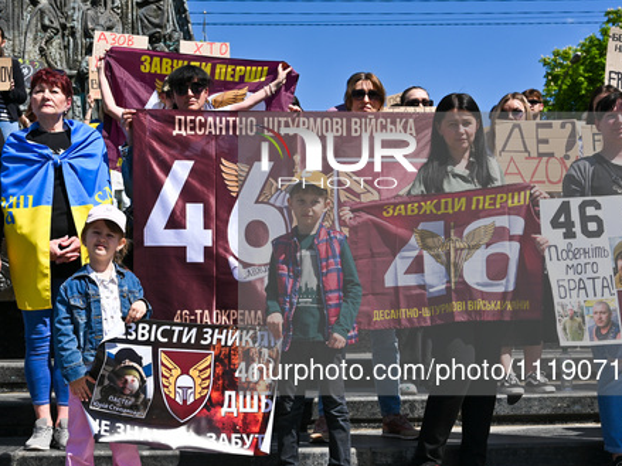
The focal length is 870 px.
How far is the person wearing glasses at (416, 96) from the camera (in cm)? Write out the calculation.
Opposite edges: (399, 100), (433, 101)
Actual span ≈ 30.0 cm
Span in pixels = √((433 - 399)² + (101 - 100)²) = 34 px
Depth = focal length · actual span / span in pixels = 870 · 30.0 / 34 = 767.6 cm
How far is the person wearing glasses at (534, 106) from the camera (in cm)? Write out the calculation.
Opposite edges: (529, 88), (540, 119)
Actual span ≈ 33.7 cm
Span in pixels = √((540 - 529)² + (119 - 88)²) = 33 px
Depth = focal length · actual span / span in pixels = 870 · 33.7 / 33 = 888.5 cm
